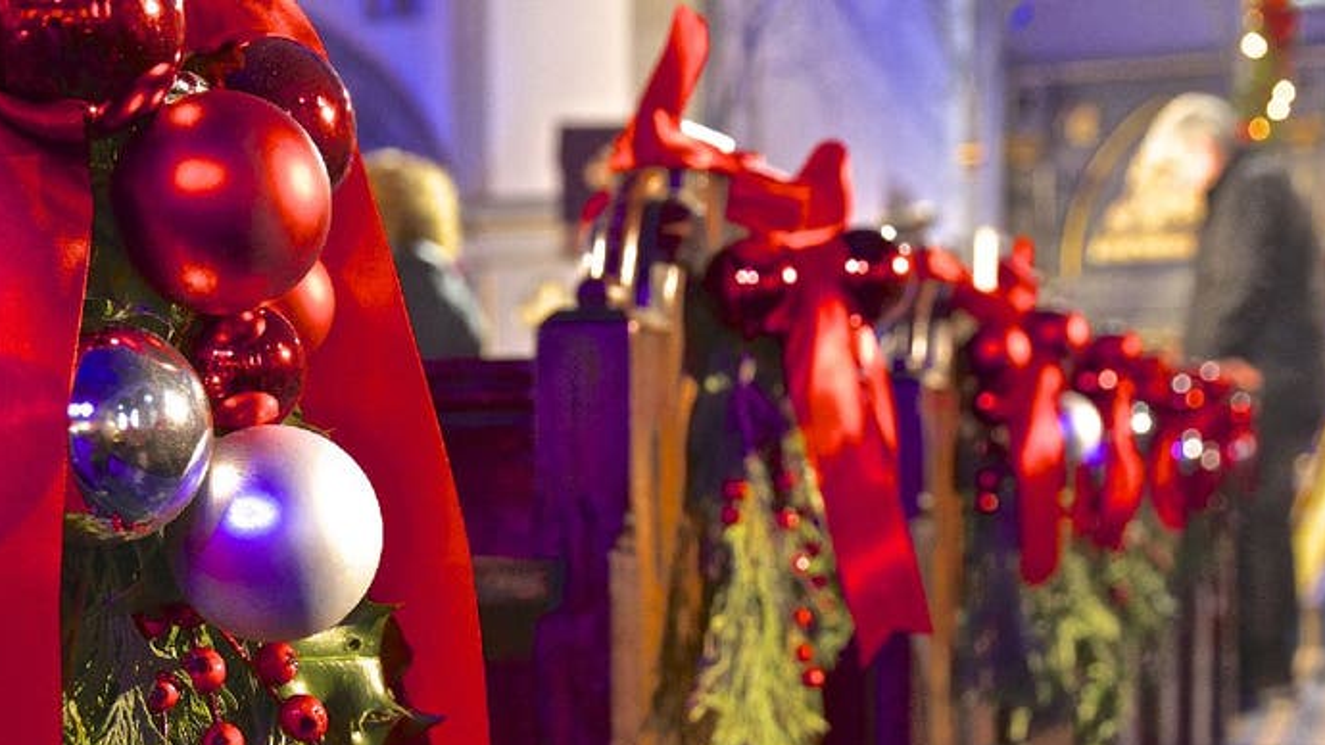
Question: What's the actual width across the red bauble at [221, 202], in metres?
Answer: 0.08 metres

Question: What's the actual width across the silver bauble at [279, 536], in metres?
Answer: 0.07 metres

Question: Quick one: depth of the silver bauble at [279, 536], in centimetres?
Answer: 110 centimetres

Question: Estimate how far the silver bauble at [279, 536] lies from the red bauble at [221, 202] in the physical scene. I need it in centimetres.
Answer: 12 centimetres

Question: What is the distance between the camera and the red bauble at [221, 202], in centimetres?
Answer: 109 centimetres

